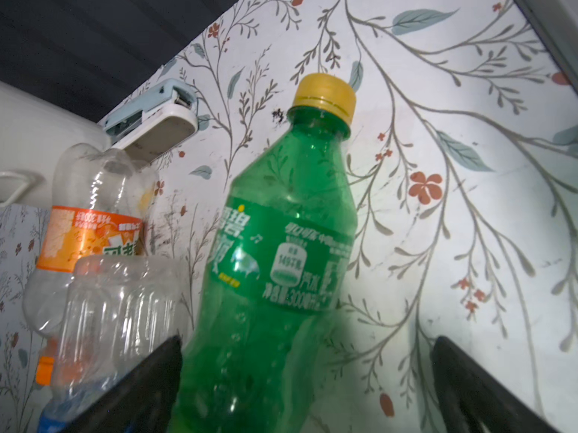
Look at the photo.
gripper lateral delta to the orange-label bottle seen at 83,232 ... Left: 152 mm.
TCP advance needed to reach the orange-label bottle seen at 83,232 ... 90 mm.
